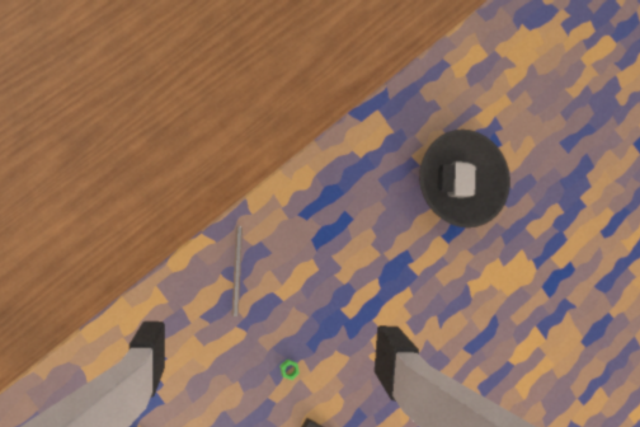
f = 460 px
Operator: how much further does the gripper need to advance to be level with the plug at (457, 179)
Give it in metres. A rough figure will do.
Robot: 0.23 metres
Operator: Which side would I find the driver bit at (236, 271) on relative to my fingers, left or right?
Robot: Left
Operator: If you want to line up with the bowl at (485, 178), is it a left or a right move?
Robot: Right
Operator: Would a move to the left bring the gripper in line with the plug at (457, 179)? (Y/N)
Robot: N
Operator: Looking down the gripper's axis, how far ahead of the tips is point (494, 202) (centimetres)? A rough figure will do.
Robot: 23 centimetres
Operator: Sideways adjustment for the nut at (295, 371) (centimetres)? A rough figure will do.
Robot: 3 centimetres to the right
